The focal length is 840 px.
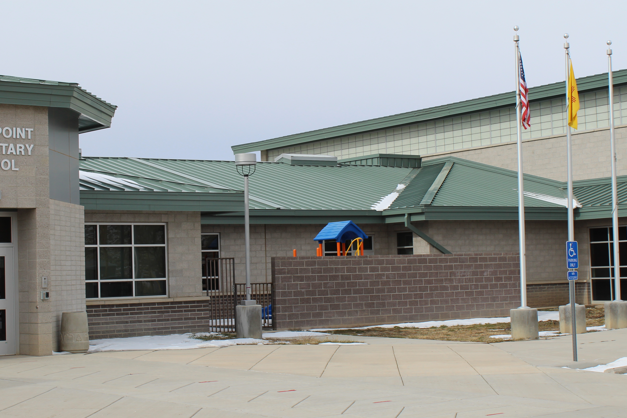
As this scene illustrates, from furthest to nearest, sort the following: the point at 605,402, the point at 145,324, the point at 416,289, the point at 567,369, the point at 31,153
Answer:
the point at 416,289 > the point at 145,324 > the point at 31,153 > the point at 567,369 > the point at 605,402

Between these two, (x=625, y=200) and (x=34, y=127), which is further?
(x=625, y=200)

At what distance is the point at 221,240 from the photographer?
1035 inches

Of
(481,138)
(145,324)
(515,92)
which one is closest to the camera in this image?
(145,324)

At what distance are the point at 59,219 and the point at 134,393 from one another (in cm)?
668

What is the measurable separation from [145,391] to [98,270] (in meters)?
8.61

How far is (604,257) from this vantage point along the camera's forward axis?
30.9 meters

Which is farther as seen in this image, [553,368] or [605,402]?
[553,368]

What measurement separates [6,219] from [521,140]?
20191 millimetres

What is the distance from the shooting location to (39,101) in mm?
16411

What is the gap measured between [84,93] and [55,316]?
15.3ft

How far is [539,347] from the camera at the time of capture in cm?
1741

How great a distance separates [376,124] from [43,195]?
1168 inches

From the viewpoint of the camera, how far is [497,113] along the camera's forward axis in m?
39.1

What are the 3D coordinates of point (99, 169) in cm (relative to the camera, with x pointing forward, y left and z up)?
(2424, 621, 116)

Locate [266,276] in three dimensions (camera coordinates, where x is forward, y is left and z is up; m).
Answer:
(26.57, 1.49, -2.11)

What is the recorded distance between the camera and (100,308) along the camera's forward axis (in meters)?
19.8

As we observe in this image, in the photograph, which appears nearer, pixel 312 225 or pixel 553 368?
pixel 553 368

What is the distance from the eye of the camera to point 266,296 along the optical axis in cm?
2407

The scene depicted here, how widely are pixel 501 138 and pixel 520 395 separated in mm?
28587

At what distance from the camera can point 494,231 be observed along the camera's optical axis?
29.0 meters

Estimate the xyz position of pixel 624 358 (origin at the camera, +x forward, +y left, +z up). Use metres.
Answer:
(14.46, -5.26, -2.52)

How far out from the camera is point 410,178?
34.3 meters
